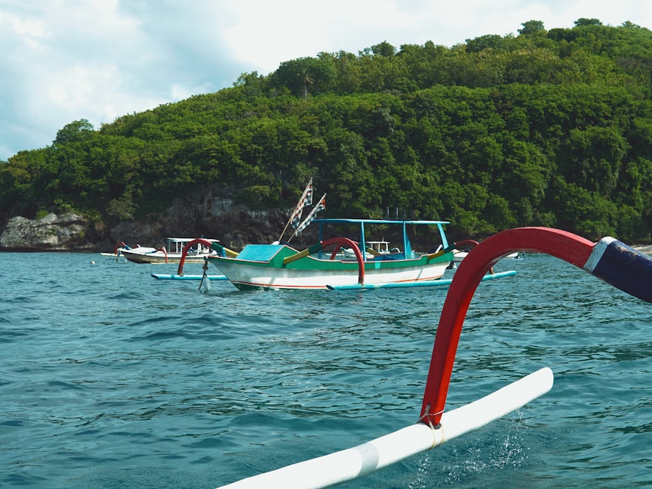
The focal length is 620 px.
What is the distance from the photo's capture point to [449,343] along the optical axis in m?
3.48

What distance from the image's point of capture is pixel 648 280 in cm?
251

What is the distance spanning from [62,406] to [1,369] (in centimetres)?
230

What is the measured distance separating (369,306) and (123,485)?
37.6ft

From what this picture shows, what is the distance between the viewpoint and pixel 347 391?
6.76 m

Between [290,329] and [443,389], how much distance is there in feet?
26.7

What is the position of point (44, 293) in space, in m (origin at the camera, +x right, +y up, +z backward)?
(-8.62, -1.50, -19.01)

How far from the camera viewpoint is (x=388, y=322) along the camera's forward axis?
41.0 ft

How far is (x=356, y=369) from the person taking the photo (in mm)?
7885

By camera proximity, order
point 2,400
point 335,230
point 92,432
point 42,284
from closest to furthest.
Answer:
point 92,432 → point 2,400 → point 42,284 → point 335,230

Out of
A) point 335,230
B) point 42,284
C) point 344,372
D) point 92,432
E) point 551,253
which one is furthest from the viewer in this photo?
point 335,230

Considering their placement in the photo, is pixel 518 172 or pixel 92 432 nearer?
pixel 92 432

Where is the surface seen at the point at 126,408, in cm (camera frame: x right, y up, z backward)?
(-197, -162, -613)

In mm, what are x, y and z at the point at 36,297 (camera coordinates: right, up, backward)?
(-8260, -1506, -17712)

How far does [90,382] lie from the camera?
7260 millimetres

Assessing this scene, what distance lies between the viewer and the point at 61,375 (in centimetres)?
761

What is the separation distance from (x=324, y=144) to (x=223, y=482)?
77024mm

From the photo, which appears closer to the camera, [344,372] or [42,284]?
[344,372]

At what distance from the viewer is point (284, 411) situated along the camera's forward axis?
602 cm

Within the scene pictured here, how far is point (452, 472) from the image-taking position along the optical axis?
172 inches

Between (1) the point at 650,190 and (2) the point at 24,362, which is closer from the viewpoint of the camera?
(2) the point at 24,362

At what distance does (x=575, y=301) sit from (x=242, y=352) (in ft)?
35.1

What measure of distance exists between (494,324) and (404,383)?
218 inches
